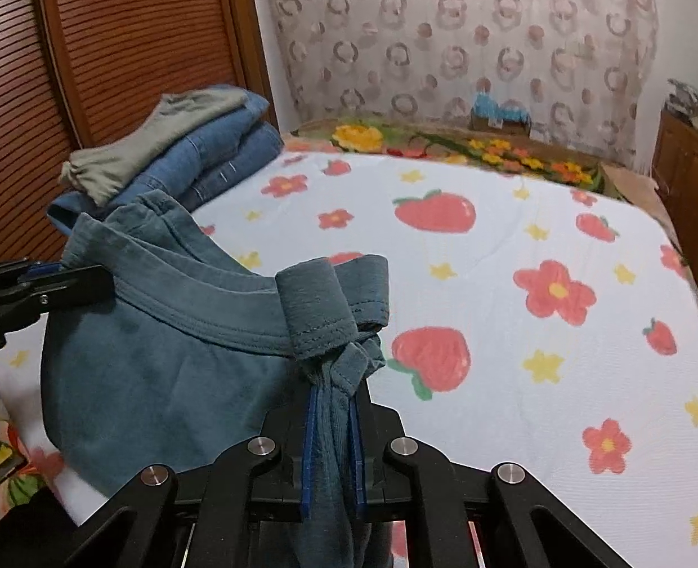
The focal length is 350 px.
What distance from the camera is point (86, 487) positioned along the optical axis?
145 millimetres

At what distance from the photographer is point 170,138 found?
1.065ft

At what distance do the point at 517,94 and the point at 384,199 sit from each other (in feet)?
5.585

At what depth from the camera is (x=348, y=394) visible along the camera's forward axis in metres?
0.102

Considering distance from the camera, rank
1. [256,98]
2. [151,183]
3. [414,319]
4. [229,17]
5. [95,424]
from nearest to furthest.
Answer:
[95,424] → [414,319] → [151,183] → [256,98] → [229,17]

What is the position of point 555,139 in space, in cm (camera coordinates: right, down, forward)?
(109.7, -76.6, 154.9)

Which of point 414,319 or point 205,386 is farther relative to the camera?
point 414,319

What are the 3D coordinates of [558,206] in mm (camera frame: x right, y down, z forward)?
(211, -79, 310)

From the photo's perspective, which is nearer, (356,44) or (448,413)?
(448,413)

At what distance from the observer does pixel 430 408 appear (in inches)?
6.90

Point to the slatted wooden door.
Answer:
[52,20]

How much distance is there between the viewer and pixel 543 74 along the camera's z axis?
1379mm

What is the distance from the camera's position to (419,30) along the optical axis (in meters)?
1.480

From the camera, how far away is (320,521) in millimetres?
90

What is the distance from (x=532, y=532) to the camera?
48 mm

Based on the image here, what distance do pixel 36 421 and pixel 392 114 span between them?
80.45 inches

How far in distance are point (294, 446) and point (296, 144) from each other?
3.973ft

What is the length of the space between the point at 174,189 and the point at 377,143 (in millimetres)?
956
